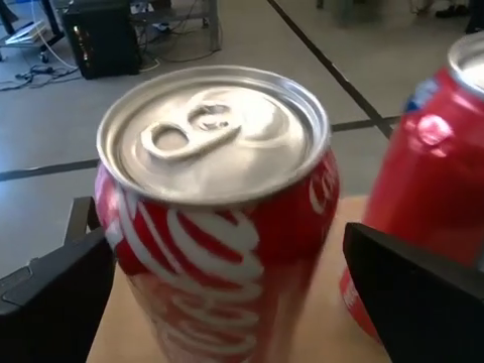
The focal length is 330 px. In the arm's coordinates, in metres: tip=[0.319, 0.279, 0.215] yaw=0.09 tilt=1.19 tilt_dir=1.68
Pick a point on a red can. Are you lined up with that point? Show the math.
Red can: pixel (215, 202)
Spot straight below the gripper: (232, 241)
Error right in the image ~ -0.005 m
Error up in the image ~ -0.019 m (as if seen from straight overhead; perspective puts the point's pixel above the landing spot)
Image right, in the arm's axes = (cos(yaw), sin(yaw)) = (cos(0.09), sin(0.09)) = (0.996, 0.090)
Image up, in the arm's axes = (-sin(yaw), cos(yaw)) = (-0.090, 0.996)
Move = error right * image right + error up * image up = -0.005 * (0.996, 0.090) + (-0.019) * (-0.090, 0.996) = (-0.003, -0.019) m
Target = tip + move = (0.319, 0.279) + (-0.003, -0.019) = (0.316, 0.260) m
Length of the move = sqrt((-0.003)**2 + (-0.019)**2) = 0.019 m
Lined up (within 0.02 m)? 0.019 < 0.02, so yes
